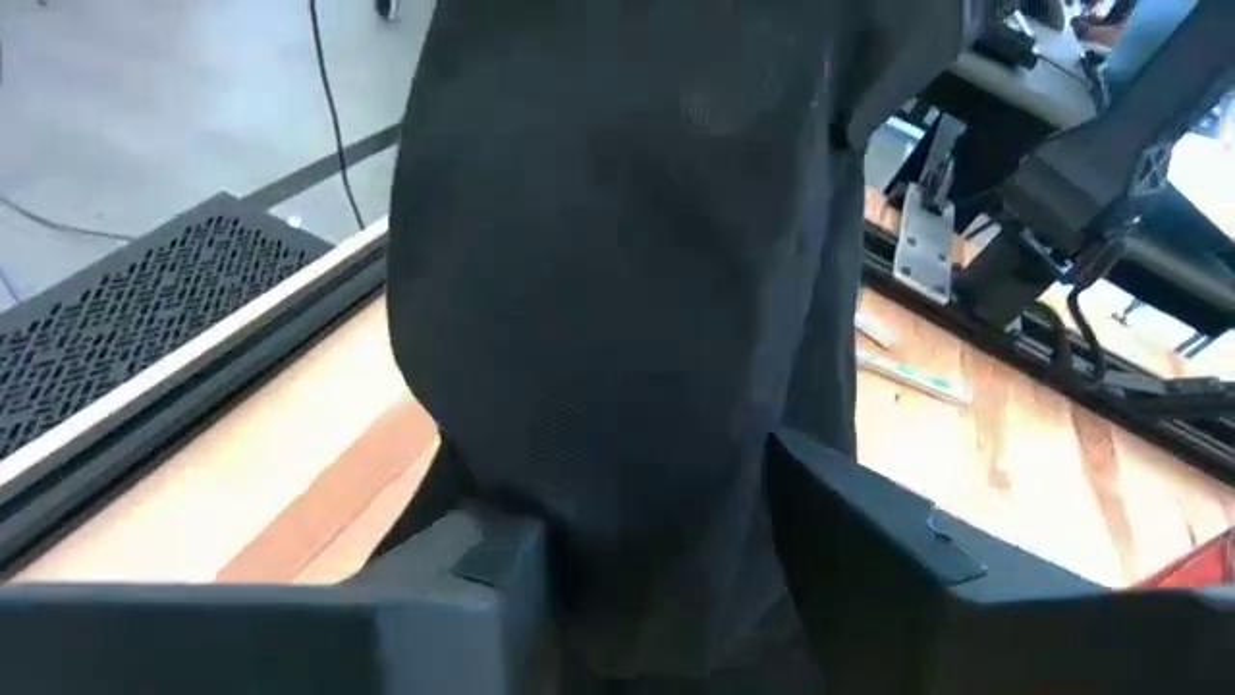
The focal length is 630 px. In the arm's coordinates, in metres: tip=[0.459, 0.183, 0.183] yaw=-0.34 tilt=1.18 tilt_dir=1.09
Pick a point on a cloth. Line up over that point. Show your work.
Cloth: pixel (637, 307)
Spot straight below the gripper: (680, 462)
Error right in the picture ≈ -0.016 m
Error up in the picture ≈ 0.008 m
Picture right, in the arm's axes = (cos(yaw), sin(yaw)) = (cos(-0.34), sin(-0.34)) = (0.943, -0.333)
Picture up, in the arm's axes = (-sin(yaw), cos(yaw)) = (0.333, 0.943)
Move = error right * picture right + error up * picture up = -0.016 * (0.943, -0.333) + 0.008 * (0.333, 0.943) = (-0.012, 0.013) m
Goal = tip + move = (0.459, 0.183) + (-0.012, 0.013) = (0.447, 0.196) m
Length of the move = sqrt((-0.012)^2 + 0.013^2) = 0.018 m
Lined up before the move (within 0.02 m)? 0.018 < 0.02, so yes
